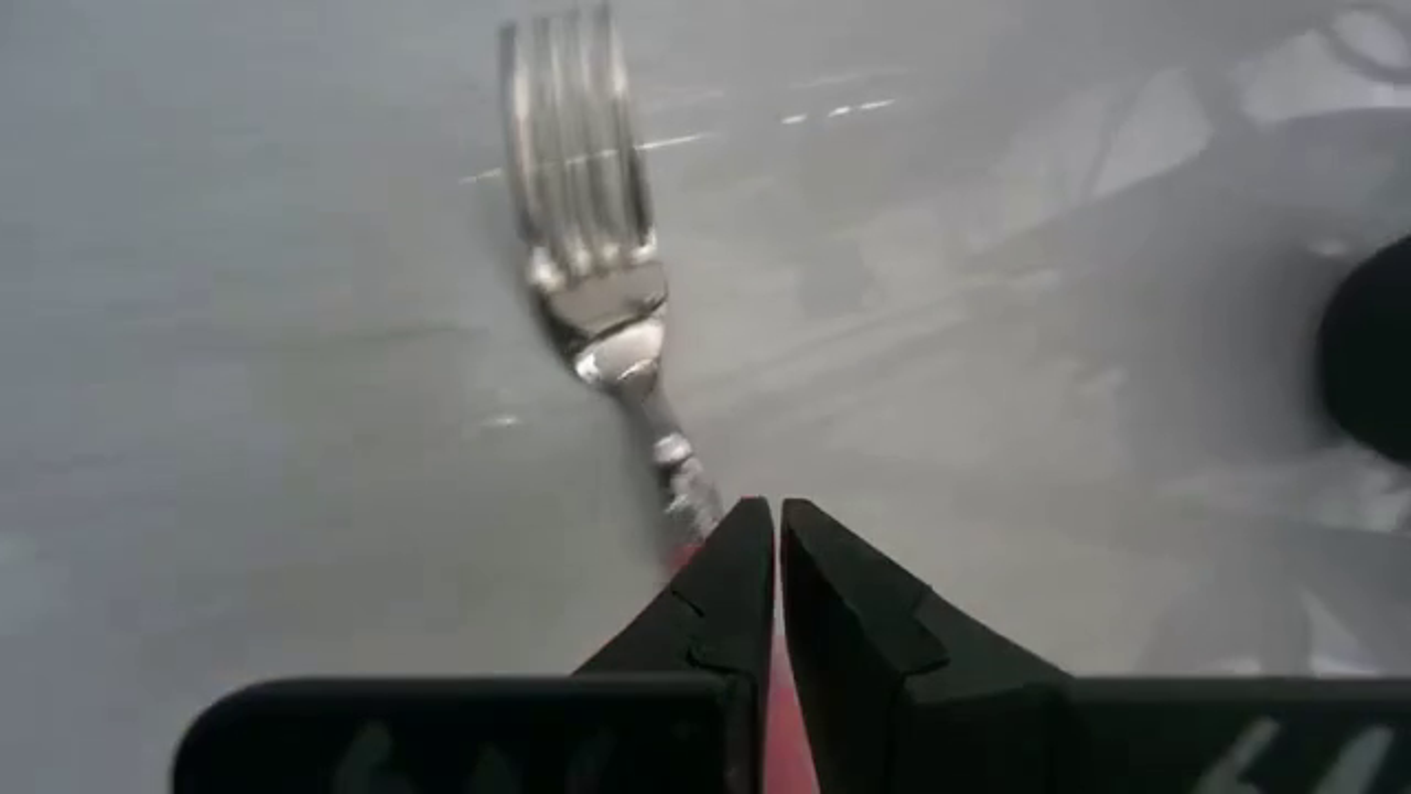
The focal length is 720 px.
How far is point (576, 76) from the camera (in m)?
0.12
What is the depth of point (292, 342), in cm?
11.3
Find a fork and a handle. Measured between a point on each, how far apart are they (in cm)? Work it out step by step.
Fork: at (596, 272), depth: about 13.0 cm
Handle: at (693, 506), depth: about 14.0 cm
Difference in the image plane: about 4.7 cm
Depth difference = 14.0 - 13.0 = 1.0 cm
Straight-line distance = sqrt(difference in the image plane^2 + depth difference^2) = sqrt(4.7^2 + 1.0^2) = 4.8 cm
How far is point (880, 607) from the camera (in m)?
0.07
